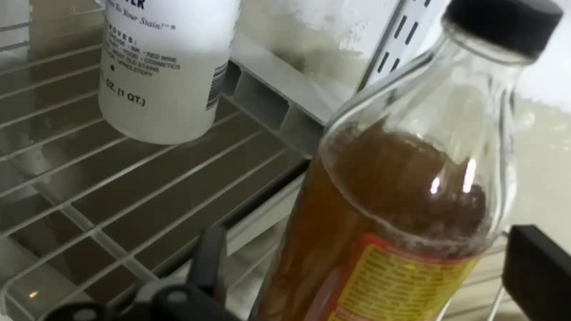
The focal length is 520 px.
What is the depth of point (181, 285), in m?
0.116
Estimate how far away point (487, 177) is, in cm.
16.6
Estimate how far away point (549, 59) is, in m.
0.361
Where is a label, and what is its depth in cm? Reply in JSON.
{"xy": [393, 292], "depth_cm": 17.4}
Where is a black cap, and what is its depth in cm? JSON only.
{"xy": [503, 13], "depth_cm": 14.5}
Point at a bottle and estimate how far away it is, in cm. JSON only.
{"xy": [408, 185], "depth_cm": 16.4}
